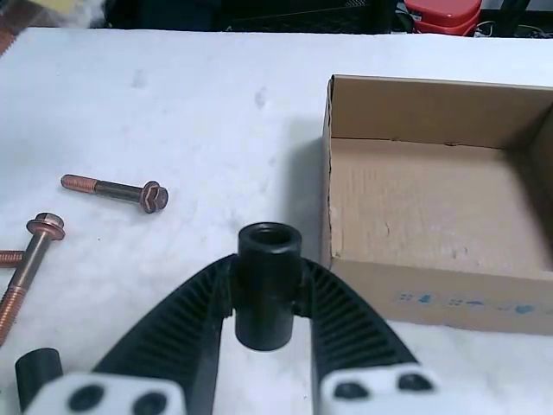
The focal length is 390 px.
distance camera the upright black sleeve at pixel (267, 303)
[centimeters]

~11.9 cm

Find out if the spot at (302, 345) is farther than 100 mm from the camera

yes

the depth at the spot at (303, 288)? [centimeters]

~12.1 cm

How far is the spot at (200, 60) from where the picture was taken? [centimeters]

~35.3 cm

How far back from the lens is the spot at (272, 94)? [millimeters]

~319 mm

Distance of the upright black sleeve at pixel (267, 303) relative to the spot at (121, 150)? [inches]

~8.0 in

